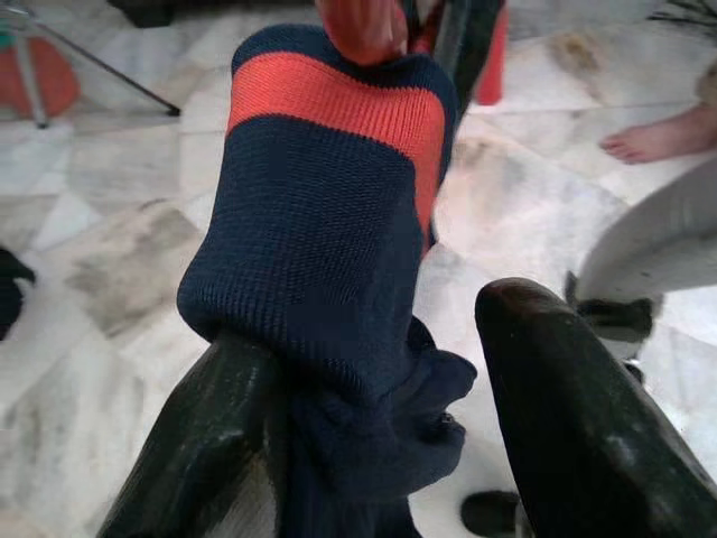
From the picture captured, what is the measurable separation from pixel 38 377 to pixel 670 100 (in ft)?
4.82

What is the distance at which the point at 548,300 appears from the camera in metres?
0.08

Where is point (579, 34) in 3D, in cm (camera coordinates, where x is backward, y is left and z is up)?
(-109.2, -53.2, 57.6)

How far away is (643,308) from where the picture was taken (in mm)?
440

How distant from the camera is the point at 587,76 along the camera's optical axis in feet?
3.41

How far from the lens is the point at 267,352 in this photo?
0.07m

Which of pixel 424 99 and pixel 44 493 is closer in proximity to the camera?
pixel 424 99

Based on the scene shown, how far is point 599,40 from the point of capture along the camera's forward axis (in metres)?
1.07

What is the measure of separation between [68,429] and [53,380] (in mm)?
112

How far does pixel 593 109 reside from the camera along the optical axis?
1004 millimetres

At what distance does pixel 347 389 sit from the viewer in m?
0.08

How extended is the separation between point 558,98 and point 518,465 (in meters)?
1.13

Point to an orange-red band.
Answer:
[335,105]

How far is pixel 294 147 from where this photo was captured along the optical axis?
0.271ft

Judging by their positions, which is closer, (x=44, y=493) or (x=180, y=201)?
(x=44, y=493)

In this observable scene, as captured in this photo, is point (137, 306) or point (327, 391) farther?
point (137, 306)

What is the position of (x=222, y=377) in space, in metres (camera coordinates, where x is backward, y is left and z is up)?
(-0.062, 0.019, -0.015)
